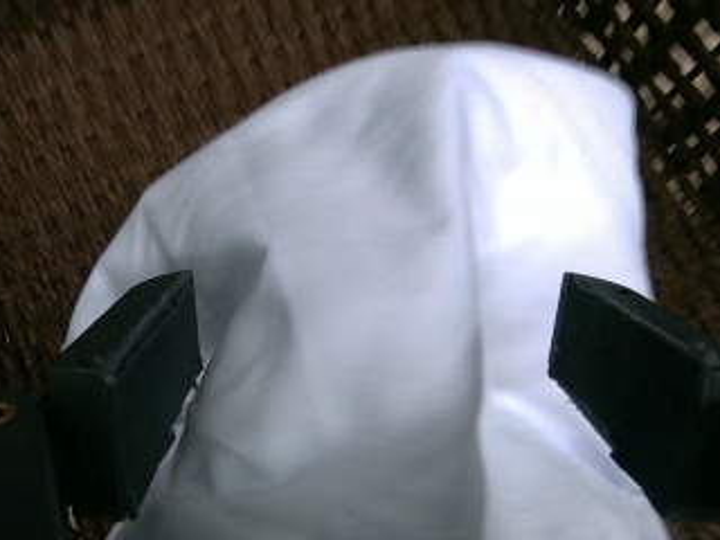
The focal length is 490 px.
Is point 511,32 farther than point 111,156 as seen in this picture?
Yes

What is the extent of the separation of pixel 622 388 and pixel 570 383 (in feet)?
0.043

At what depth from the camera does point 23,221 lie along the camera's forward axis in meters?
0.188

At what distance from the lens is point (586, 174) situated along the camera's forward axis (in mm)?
204

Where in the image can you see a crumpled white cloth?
(385, 302)

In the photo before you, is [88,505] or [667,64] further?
[667,64]

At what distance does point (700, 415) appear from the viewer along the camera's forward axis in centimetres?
6.8

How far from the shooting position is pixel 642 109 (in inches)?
8.28

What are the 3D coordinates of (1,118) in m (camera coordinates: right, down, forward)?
(-0.153, -0.065, 0.197)

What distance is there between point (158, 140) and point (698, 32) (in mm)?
206

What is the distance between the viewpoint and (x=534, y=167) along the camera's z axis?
0.201 m

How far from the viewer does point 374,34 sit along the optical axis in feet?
0.700

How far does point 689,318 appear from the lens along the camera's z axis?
194 millimetres

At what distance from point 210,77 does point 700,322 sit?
222 mm

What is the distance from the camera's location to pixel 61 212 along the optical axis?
18.9 centimetres

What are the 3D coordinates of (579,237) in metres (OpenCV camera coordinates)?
(0.087, -0.013, 0.198)
